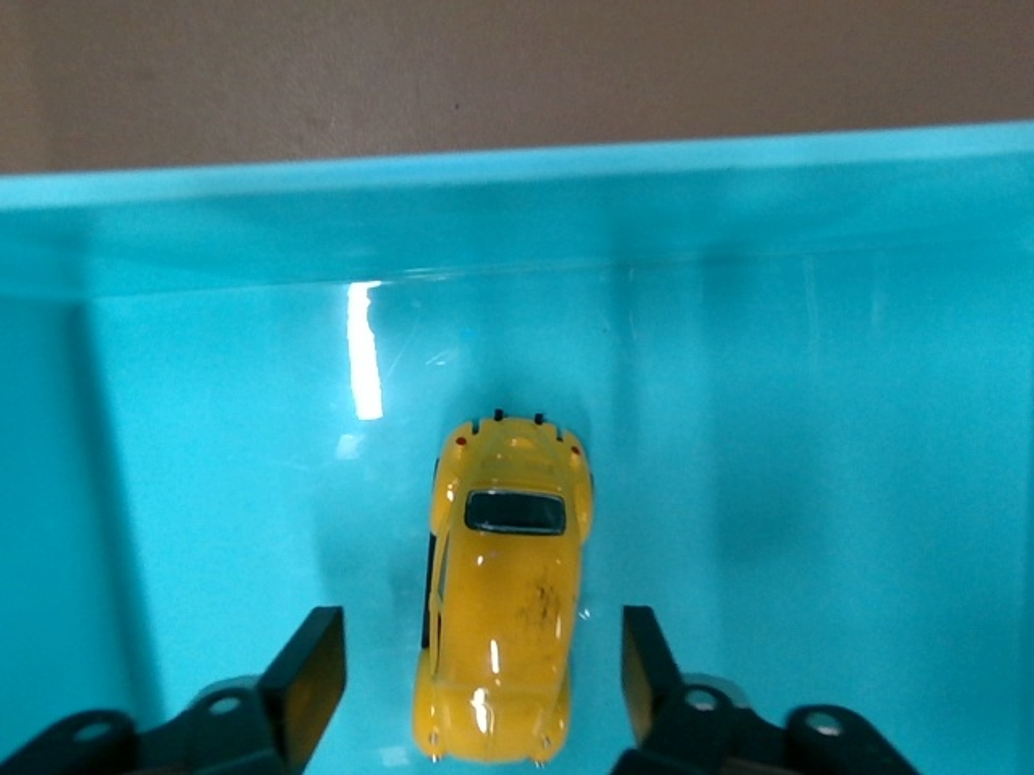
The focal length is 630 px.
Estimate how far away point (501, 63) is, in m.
0.18
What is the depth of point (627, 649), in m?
0.14
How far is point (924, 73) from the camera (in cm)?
18.6
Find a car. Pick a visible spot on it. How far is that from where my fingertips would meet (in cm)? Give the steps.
Where the fingertips would meet: at (482, 630), depth ~ 16.4 cm
Car: at (500, 590), depth ~ 15.2 cm
Ahead = object depth - fingertip depth = 15.2 - 16.4 = -1.2 cm
Right of the fingertips ~ 0.5 cm
Down from the fingertips ~ -1.5 cm
Distance = sqrt(ahead**2 + right**2 + down**2) = sqrt((-1.2)**2 + 0.5**2 + (-1.5)**2) = 2.0 cm
